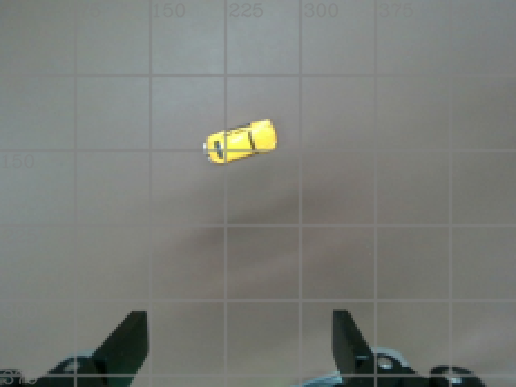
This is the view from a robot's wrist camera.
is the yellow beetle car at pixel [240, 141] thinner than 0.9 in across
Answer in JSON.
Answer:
{"estimate": false}
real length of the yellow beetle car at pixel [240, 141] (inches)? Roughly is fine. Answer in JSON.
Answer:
{"estimate_in": 4}
